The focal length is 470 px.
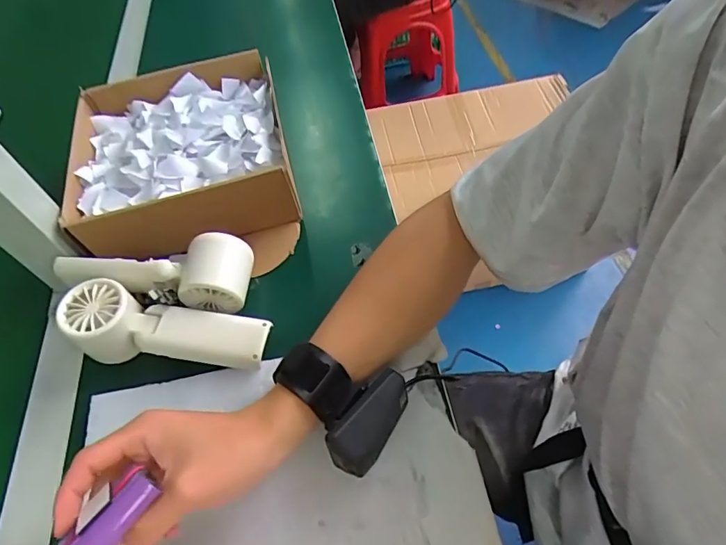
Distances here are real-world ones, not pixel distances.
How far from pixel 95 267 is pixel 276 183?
167 mm

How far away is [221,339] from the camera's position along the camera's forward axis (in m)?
0.372

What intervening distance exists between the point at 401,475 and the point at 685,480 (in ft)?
0.542

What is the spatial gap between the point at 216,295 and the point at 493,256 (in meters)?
0.224

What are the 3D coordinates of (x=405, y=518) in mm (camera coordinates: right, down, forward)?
(28, 162, 307)

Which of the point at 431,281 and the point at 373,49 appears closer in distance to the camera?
the point at 431,281

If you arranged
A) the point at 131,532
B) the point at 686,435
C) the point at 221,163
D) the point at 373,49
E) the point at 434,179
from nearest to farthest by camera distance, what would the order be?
the point at 686,435 → the point at 131,532 → the point at 221,163 → the point at 434,179 → the point at 373,49

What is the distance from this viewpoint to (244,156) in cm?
44.7

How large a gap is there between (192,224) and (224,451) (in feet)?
0.751

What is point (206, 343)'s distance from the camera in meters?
0.370

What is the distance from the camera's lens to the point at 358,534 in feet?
1.001

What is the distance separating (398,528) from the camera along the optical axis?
0.997 ft

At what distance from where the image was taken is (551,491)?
0.452 meters

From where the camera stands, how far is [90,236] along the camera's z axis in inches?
16.10

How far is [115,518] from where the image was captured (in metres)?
0.247

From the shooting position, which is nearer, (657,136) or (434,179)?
(657,136)

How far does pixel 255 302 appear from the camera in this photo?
432 millimetres

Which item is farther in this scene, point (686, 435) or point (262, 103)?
point (262, 103)

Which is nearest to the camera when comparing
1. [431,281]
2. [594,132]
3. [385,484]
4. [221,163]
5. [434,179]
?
[594,132]

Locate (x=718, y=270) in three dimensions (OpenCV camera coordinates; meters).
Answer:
(0.162, -0.001, 0.213)

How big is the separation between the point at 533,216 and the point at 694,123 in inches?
3.93

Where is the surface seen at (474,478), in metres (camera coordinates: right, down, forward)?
(0.076, 0.140, 0.317)

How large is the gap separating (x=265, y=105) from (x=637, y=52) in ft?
1.153
